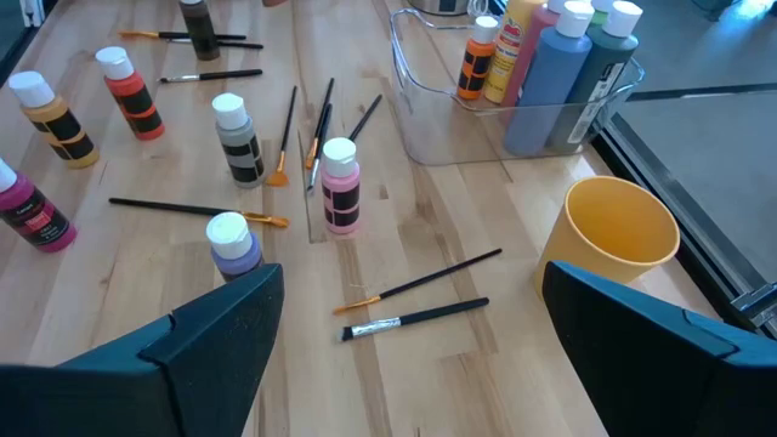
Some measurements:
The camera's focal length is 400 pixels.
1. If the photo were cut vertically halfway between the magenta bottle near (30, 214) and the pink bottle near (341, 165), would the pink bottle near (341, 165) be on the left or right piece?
right
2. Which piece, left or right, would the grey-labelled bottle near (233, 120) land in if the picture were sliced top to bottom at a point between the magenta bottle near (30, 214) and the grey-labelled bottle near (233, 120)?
right
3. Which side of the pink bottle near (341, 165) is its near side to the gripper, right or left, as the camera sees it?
right
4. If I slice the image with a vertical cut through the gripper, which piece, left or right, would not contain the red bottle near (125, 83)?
right
